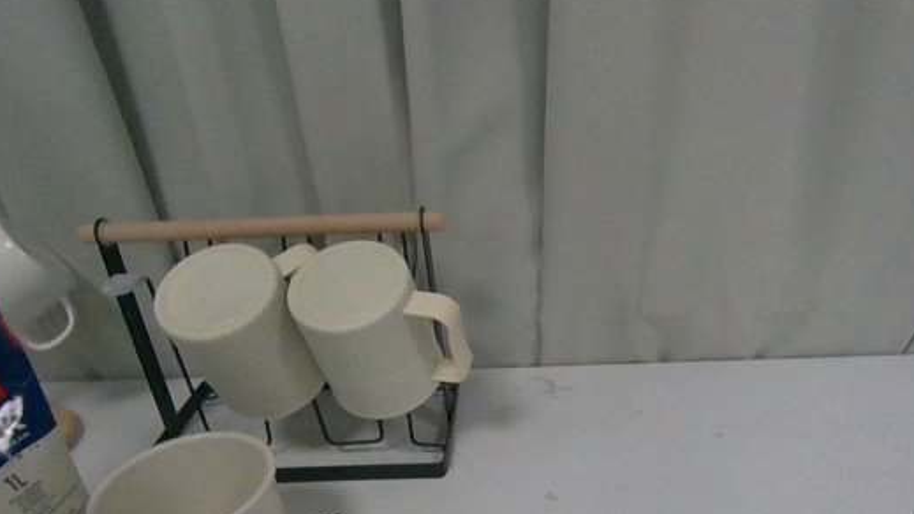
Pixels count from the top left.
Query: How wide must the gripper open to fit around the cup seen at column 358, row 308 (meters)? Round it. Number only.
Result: 0.08
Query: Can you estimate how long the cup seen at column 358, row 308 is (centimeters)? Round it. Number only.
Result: 12
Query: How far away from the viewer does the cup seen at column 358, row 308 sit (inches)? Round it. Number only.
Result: 16
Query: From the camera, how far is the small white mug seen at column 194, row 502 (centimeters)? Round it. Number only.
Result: 42
